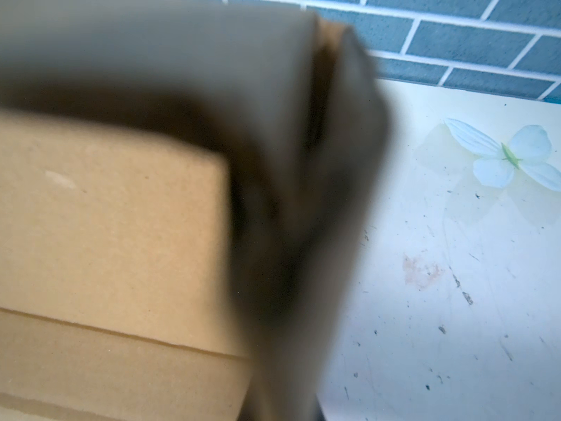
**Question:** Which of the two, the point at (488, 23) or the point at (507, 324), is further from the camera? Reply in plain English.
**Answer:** In this photo, of the point at (488, 23) and the point at (507, 324), the more distant one is the point at (488, 23).

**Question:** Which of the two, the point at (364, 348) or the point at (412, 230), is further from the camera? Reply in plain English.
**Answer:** In this photo, of the point at (364, 348) and the point at (412, 230), the more distant one is the point at (412, 230).

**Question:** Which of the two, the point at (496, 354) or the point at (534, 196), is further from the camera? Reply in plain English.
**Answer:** In this photo, of the point at (496, 354) and the point at (534, 196), the more distant one is the point at (534, 196).

